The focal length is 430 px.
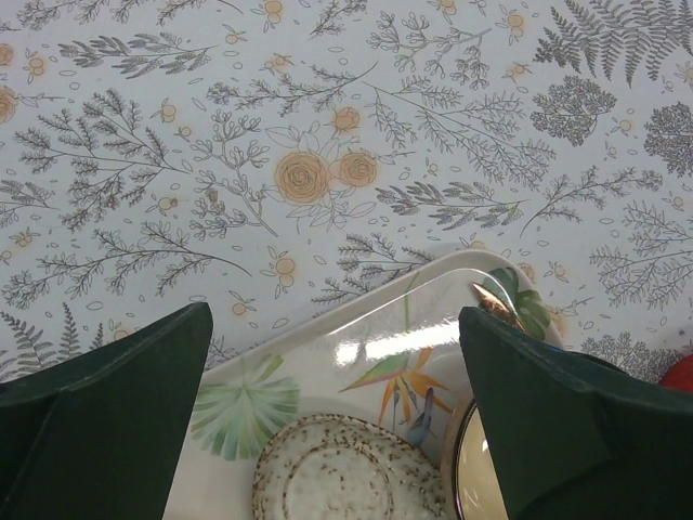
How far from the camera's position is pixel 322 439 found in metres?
0.263

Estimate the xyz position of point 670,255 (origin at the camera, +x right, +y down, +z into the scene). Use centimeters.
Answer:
(25.5, -0.7, 32.1)

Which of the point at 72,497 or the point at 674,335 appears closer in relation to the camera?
the point at 72,497

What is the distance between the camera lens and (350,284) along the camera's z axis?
29.6 centimetres

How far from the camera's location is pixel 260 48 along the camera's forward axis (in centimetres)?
31.9

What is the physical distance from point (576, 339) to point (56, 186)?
15.03 inches

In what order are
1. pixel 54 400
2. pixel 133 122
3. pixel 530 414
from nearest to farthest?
pixel 54 400, pixel 530 414, pixel 133 122

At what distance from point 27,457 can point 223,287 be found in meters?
0.227

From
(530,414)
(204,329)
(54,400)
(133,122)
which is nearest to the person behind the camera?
(54,400)

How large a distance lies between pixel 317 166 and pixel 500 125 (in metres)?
0.146

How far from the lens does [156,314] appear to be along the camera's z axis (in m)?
0.282

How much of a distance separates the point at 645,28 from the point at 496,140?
0.173 m

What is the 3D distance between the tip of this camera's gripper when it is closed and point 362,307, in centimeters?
13.6

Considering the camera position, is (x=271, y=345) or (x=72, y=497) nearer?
(x=72, y=497)

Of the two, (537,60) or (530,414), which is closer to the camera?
(530,414)

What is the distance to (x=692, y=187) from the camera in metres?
0.332

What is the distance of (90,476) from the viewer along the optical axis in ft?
0.261

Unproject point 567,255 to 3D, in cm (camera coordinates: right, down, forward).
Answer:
(17.1, -0.7, 31.4)

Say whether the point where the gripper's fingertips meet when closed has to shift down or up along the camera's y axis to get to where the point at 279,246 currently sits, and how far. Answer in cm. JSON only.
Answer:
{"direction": "up", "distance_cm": 3.0}

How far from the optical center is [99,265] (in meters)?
0.284

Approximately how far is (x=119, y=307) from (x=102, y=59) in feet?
0.599

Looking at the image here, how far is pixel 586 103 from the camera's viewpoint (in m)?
0.336

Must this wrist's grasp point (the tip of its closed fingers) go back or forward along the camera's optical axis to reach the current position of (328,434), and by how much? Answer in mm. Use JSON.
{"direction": "forward", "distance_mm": 114}

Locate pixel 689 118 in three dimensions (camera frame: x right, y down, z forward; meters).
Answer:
(0.286, -0.118, 0.342)

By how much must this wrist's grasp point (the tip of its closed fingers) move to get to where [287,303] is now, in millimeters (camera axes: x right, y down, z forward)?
(-33, 9, 141)

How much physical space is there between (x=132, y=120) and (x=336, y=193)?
155mm

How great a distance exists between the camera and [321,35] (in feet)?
1.067
